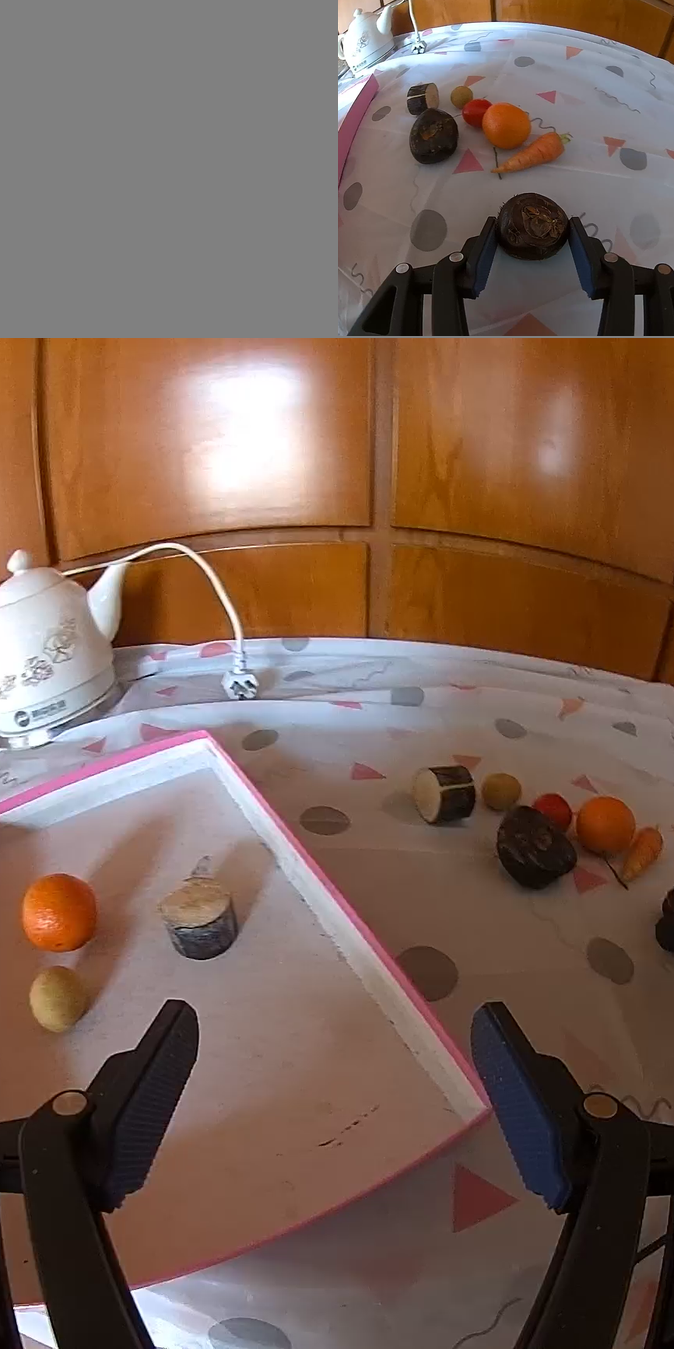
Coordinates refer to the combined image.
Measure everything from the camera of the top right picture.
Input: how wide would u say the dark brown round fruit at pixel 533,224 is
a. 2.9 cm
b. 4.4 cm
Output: b.
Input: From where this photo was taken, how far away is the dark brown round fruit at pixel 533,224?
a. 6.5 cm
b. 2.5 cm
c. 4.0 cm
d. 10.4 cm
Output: d.
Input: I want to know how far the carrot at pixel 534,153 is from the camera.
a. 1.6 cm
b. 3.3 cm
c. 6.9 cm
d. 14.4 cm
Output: d.
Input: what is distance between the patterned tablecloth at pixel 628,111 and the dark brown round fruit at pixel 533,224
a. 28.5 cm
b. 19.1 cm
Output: b.
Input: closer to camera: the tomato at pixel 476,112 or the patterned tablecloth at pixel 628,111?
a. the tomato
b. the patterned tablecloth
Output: a.
